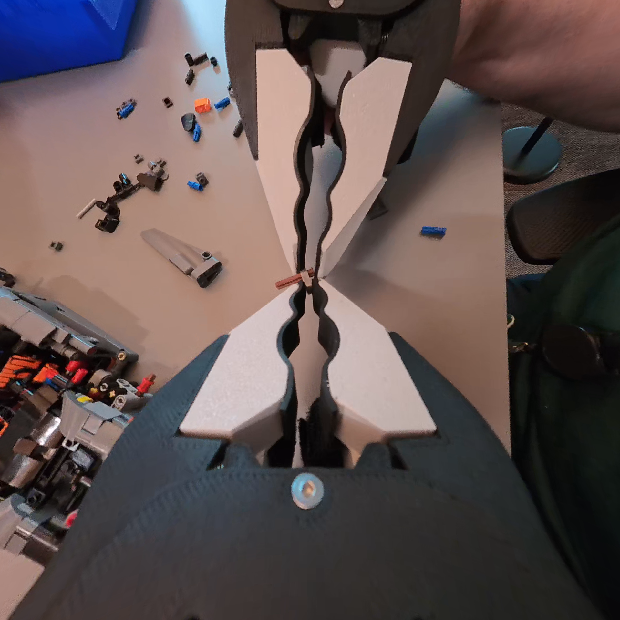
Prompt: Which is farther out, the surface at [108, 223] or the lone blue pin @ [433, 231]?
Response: The surface at [108, 223]

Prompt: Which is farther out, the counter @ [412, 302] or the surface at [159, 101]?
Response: The surface at [159, 101]

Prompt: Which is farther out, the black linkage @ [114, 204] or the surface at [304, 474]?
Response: The black linkage @ [114, 204]

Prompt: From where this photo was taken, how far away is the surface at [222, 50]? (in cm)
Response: 28 centimetres

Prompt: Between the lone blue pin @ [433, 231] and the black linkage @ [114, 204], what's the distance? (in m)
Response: 0.27 metres

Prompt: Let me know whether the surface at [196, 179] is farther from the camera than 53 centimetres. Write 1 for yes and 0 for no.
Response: 0

